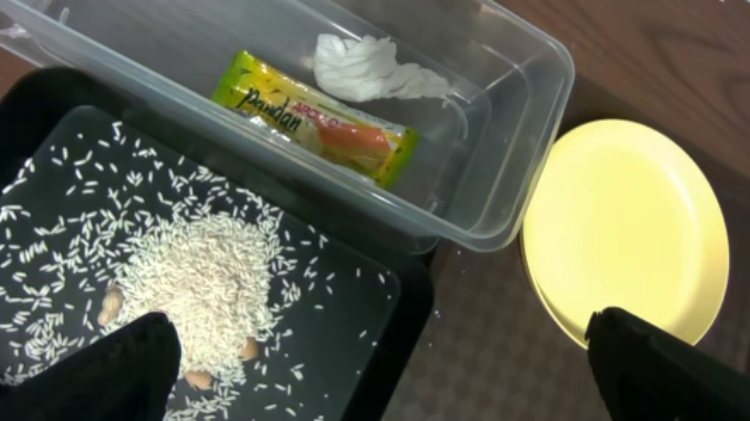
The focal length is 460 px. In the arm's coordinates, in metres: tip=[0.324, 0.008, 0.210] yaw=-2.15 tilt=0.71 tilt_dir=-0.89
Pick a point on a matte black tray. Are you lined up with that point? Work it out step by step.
Matte black tray: at (59, 108)
Going straight down, the gripper lands at: (292, 290)
Offset right in the picture ≈ -0.149 m
Offset up in the picture ≈ 0.109 m
Picture right, in the arm's axes = (cos(yaw), sin(yaw)) = (cos(-2.15), sin(-2.15)) = (-0.547, -0.837)
Picture up, in the arm's axes = (-sin(yaw), cos(yaw)) = (0.837, -0.547)
Move = offset right × picture right + offset up × picture up = -0.149 × (-0.547, -0.837) + 0.109 × (0.837, -0.547) = (0.173, 0.065) m
Target = tip + move = (0.324, 0.008) + (0.173, 0.065) = (0.497, 0.073) m
Distance to move = √(0.173² + 0.065²) = 0.185 m
Lined up (within 0.02 m)? 0.185 ≥ 0.02, so no
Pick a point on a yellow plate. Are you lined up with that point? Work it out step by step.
Yellow plate: at (624, 226)
Going straight down, the gripper lands at: (292, 290)
Offset right in the picture ≈ 0.261 m
Offset up in the picture ≈ 0.050 m
Picture right, in the arm's axes = (cos(yaw), sin(yaw)) = (cos(-2.15), sin(-2.15)) = (-0.547, -0.837)
Picture up, in the arm's axes = (-sin(yaw), cos(yaw)) = (0.837, -0.547)
Move = offset right × picture right + offset up × picture up = 0.261 × (-0.547, -0.837) + 0.050 × (0.837, -0.547) = (-0.101, -0.246) m
Target = tip + move = (0.324, 0.008) + (-0.101, -0.246) = (0.223, -0.238) m
Distance to move = √((-0.101)² + (-0.246)²) = 0.266 m
Lined up (within 0.02 m)? 0.266 ≥ 0.02, so no
